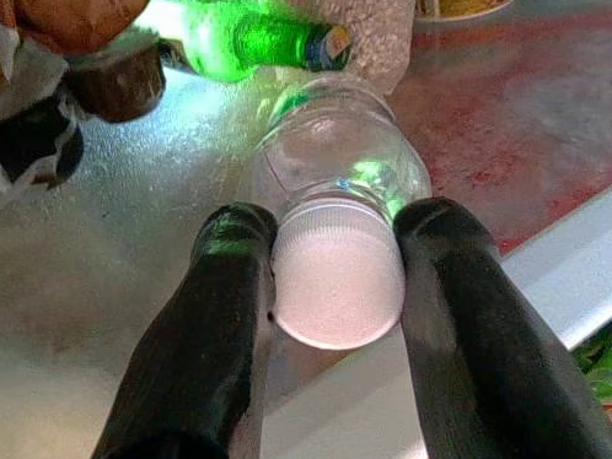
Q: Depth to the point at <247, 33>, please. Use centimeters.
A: About 31.3 centimeters.
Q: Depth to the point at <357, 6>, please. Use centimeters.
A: About 28.4 centimeters.
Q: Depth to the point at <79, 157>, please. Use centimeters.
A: About 27.7 centimeters.
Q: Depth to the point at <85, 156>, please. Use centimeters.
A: About 32.3 centimeters.
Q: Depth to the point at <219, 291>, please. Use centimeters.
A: About 7.0 centimeters.
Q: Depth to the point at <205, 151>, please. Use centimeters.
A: About 30.3 centimeters.
